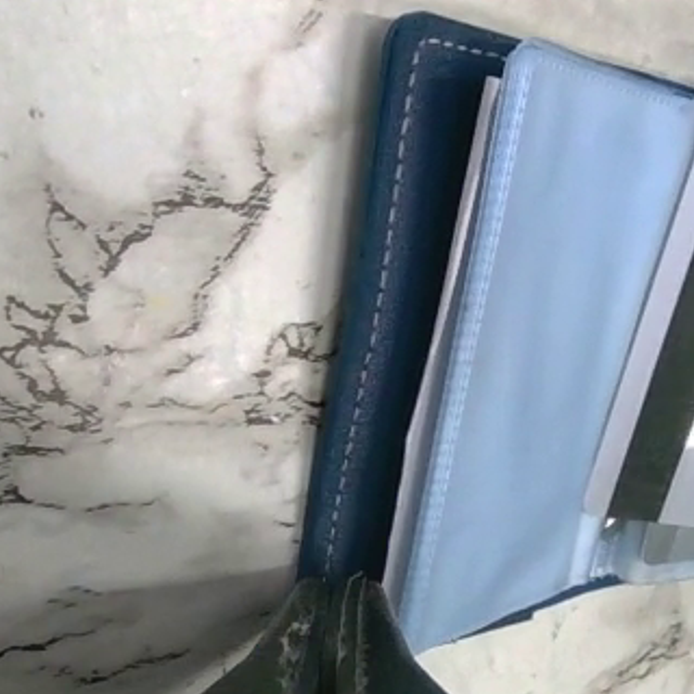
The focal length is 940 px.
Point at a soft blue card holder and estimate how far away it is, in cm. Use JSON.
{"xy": [597, 129], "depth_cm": 14.6}
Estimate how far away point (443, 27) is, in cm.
12.7
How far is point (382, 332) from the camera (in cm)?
14.0
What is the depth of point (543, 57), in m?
0.132
